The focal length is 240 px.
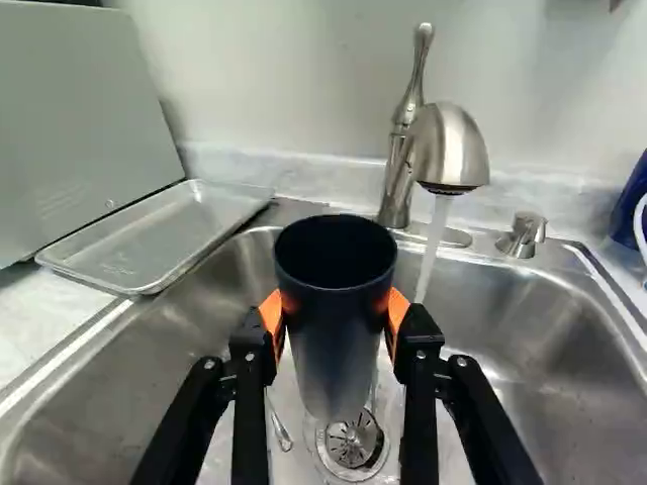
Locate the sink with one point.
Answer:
(527, 324)

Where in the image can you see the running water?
(435, 236)

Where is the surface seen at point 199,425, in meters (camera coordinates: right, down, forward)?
(-0.056, 0.073, 0.101)

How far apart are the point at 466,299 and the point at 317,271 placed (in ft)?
1.019

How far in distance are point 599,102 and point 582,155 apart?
0.076 metres

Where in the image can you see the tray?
(142, 244)

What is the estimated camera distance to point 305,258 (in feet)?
0.624

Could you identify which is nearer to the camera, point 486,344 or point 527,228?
point 527,228

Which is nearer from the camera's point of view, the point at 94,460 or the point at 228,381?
the point at 228,381

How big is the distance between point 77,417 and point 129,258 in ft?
0.701

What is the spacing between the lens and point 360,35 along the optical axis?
1.223ft

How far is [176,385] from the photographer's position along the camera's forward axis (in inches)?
14.06

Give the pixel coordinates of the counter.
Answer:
(30, 321)

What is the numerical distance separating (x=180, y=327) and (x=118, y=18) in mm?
507

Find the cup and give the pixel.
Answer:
(335,288)

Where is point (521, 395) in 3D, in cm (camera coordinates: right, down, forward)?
(29.9, 22.6, 37.6)

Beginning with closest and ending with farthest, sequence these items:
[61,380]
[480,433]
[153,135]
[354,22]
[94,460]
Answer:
[480,433]
[61,380]
[94,460]
[354,22]
[153,135]

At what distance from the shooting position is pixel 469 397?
4.04 inches

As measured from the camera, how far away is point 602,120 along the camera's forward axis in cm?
34.3

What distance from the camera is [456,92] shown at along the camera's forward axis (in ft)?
1.246

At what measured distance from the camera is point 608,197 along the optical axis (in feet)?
1.220

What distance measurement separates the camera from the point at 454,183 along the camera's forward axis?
0.512 feet
